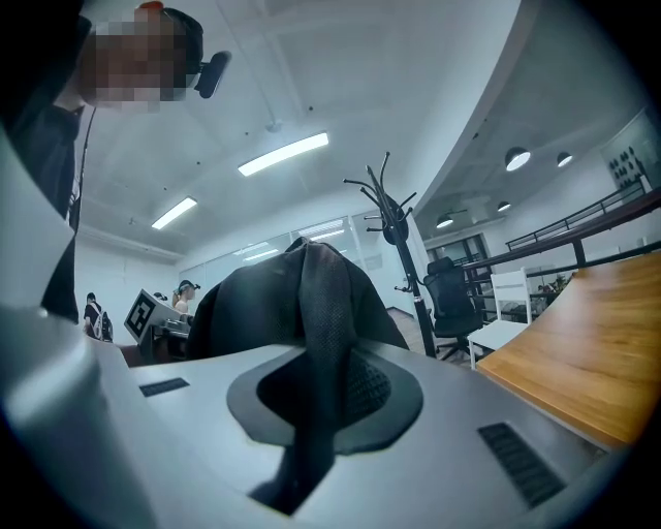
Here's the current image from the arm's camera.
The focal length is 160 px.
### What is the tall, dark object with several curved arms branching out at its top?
A coat rack

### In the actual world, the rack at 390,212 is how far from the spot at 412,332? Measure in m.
The distance separating the rack at 390,212 and the spot at 412,332 is roughly 2.63 meters.

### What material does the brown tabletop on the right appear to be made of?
Wood

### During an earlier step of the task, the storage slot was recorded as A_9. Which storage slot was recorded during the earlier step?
The recorded storage slot was A_9.

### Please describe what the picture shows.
The picture shows a wide-angle view of a bright indoor room with dark fabric draped in the foreground, a person leaning in at the upper left, other people in the background, and furniture on the right.

